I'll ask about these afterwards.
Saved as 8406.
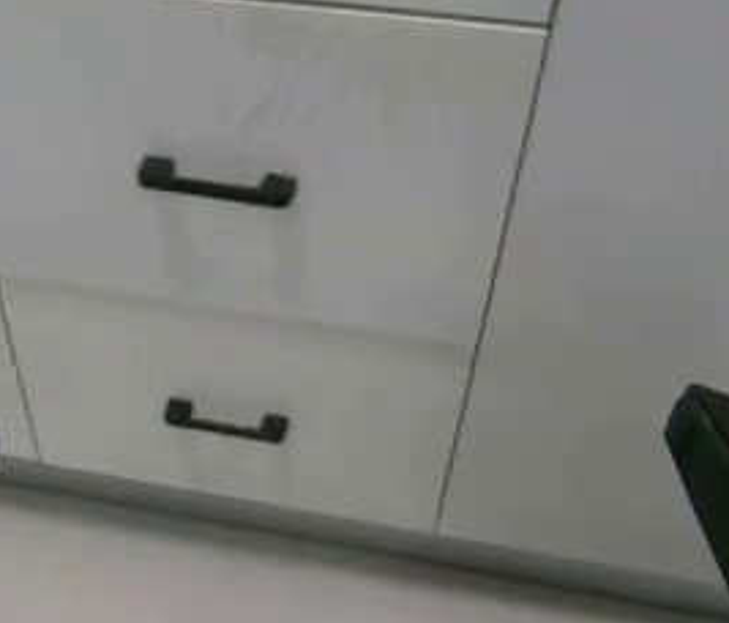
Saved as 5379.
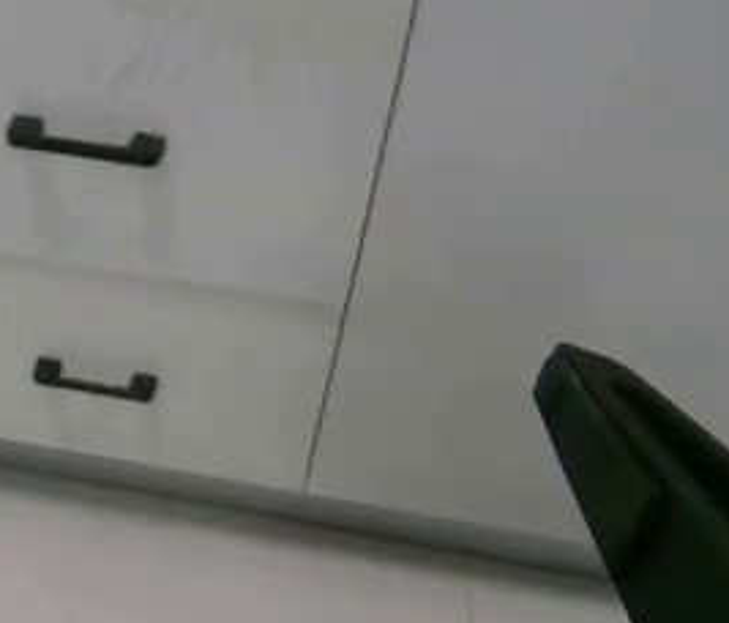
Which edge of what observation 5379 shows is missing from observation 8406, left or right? right
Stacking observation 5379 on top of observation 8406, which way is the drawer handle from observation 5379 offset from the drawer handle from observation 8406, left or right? left
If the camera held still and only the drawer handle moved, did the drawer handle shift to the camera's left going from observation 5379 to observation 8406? no
